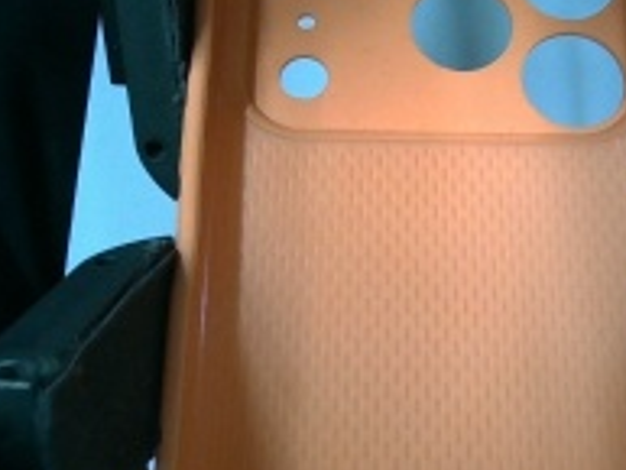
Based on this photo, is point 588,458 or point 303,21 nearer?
point 588,458

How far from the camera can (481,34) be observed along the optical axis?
0.197 metres

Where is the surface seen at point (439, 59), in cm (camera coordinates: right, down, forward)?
(3.6, -5.0, 19.6)

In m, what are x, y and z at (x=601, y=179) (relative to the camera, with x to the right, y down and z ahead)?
(0.040, -0.008, 0.094)

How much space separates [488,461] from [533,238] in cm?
3.0

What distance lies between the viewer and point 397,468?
8.6cm

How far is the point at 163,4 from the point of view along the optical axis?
9.8cm

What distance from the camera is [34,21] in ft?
0.961

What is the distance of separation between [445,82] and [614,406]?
1.96 inches

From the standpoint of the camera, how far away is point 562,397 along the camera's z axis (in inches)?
3.42

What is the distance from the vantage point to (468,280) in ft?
0.303

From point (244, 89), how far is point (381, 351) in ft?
0.137

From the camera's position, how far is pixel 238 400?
90 mm

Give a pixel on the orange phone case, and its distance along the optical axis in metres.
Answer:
(442, 325), 0.091 metres

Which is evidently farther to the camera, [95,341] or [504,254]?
[504,254]

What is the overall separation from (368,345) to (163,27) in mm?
52

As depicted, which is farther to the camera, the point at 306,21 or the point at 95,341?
the point at 306,21

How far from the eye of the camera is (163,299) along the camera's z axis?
3.28 inches
